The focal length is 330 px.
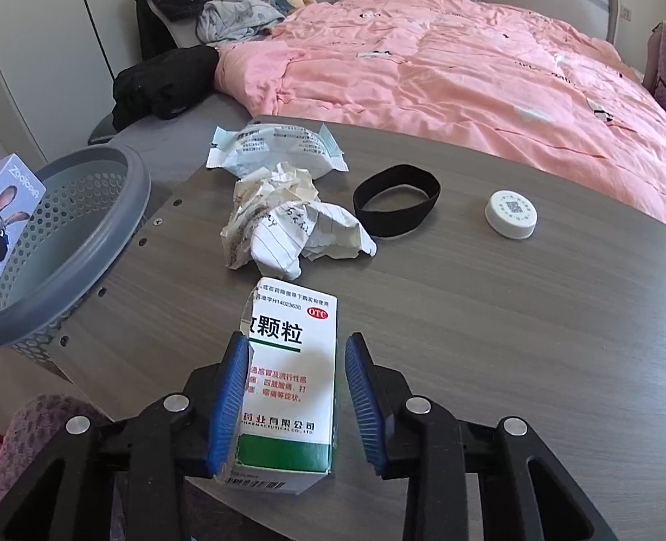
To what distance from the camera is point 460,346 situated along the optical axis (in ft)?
0.543

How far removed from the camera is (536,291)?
0.181 metres

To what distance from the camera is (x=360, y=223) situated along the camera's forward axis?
0.192 m

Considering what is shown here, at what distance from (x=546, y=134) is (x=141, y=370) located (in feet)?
1.958

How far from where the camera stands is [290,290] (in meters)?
0.134

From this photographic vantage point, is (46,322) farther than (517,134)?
No

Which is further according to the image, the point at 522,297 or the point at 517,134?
the point at 517,134

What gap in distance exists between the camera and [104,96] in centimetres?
114.1

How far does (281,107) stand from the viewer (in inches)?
21.81

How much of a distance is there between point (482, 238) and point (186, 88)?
0.717 metres

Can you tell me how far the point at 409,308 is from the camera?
182 millimetres

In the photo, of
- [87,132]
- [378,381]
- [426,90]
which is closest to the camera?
[378,381]

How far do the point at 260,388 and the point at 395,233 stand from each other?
13.8 centimetres

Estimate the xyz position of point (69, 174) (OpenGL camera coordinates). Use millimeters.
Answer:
(-328, 119, -310)

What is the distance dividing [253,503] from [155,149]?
666mm

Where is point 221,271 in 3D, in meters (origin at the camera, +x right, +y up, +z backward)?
(-0.071, -0.001, -0.204)

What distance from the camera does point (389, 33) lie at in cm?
85.2

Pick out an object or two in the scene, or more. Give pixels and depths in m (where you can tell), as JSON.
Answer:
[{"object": "black band", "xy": [397, 201]}, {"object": "basket", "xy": [80, 242]}, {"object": "white cap", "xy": [511, 214], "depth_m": 0.204}, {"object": "white-green packet", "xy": [275, 149], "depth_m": 0.244}, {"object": "pink duvet", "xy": [460, 68], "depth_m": 0.571}, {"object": "wooden table", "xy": [541, 329], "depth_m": 0.166}]
